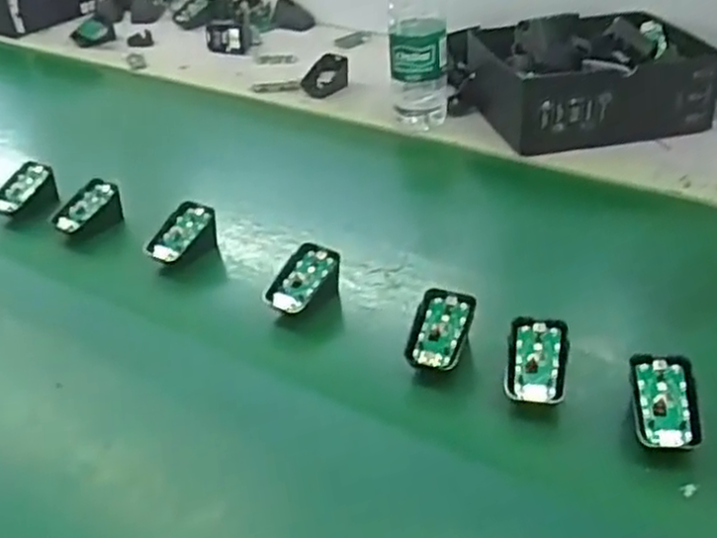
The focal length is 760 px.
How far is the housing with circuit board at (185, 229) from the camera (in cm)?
73.0
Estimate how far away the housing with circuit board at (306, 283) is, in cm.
66.2
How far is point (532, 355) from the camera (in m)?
0.551
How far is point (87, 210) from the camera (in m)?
0.750
